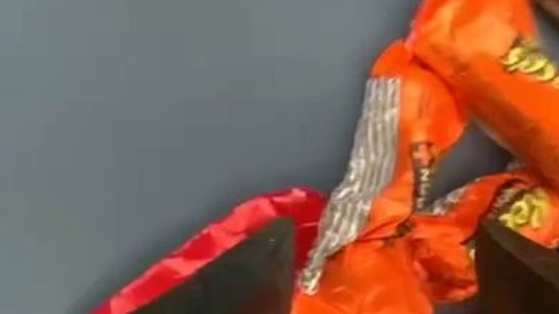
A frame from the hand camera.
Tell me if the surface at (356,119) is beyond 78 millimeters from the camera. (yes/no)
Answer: Yes.
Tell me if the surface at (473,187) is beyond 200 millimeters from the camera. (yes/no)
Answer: No.
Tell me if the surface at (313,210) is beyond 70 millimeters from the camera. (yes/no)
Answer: Yes.
